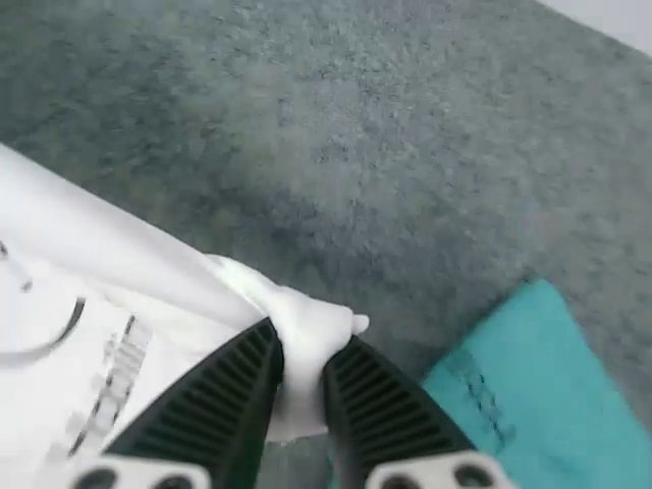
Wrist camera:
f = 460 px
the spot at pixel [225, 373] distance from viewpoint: 0.101 m
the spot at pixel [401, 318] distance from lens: 0.269 m
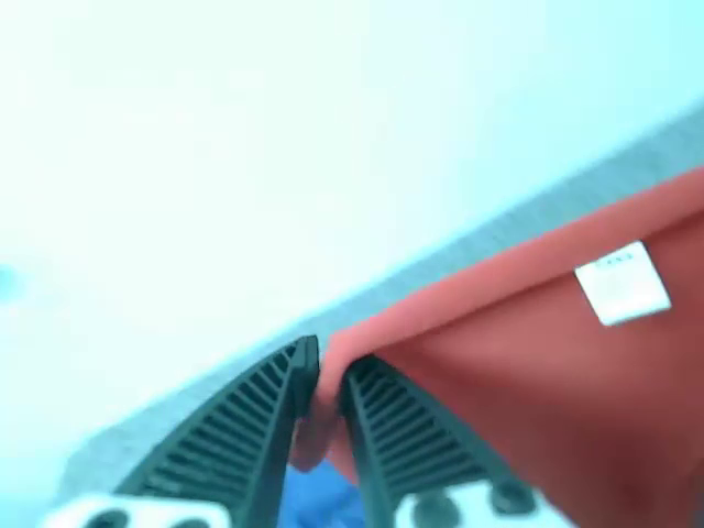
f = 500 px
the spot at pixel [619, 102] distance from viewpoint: 0.473 m
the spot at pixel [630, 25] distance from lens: 0.428 m
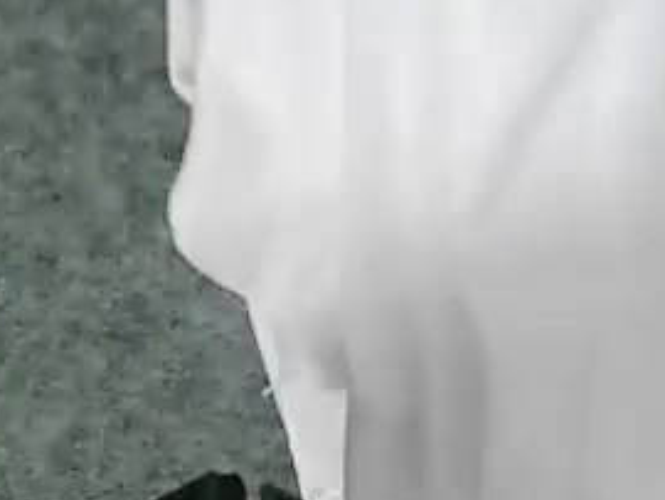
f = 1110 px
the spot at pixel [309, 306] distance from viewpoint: 0.142 m
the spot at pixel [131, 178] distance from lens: 0.136 m
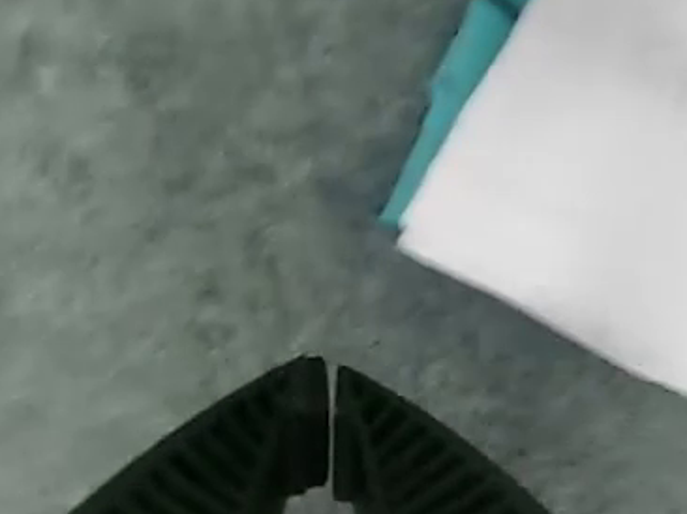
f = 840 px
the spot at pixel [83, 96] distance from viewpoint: 0.241 m
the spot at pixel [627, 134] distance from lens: 0.201 m
